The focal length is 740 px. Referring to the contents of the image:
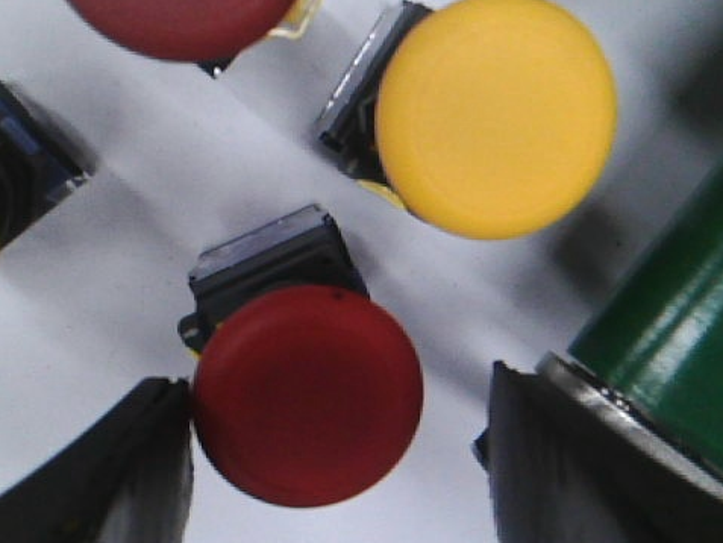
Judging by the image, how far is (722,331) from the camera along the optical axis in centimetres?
13.7

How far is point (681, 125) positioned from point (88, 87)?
152 millimetres

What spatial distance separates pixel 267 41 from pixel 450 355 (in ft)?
0.316

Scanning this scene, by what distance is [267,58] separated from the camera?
0.589ft

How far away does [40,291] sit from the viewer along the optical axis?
0.602 feet

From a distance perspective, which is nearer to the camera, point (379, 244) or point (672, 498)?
point (672, 498)

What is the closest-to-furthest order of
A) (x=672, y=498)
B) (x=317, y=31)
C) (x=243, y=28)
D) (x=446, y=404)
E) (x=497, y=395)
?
(x=672, y=498)
(x=243, y=28)
(x=497, y=395)
(x=317, y=31)
(x=446, y=404)

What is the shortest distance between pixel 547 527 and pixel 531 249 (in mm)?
112

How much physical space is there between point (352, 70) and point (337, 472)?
10.0 centimetres

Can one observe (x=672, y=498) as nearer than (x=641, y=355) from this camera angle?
Yes

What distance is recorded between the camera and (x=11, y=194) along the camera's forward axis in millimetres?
138

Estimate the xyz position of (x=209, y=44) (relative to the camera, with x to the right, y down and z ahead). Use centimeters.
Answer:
(-2.2, -3.3, 10.7)

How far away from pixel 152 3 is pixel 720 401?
0.119 metres

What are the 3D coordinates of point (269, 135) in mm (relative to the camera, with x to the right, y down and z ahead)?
(-23, -34, 184)

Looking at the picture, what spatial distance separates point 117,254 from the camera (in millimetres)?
184

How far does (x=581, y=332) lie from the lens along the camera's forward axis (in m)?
0.148

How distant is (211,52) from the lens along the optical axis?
0.355 feet

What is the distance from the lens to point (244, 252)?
0.563 feet

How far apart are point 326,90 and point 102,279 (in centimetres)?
7.4

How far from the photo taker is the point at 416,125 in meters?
0.113

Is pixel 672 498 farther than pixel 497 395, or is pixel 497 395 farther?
pixel 497 395

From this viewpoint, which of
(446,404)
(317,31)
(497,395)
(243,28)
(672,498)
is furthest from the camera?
(446,404)

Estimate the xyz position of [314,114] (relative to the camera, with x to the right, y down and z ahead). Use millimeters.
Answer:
(-12, -39, 185)
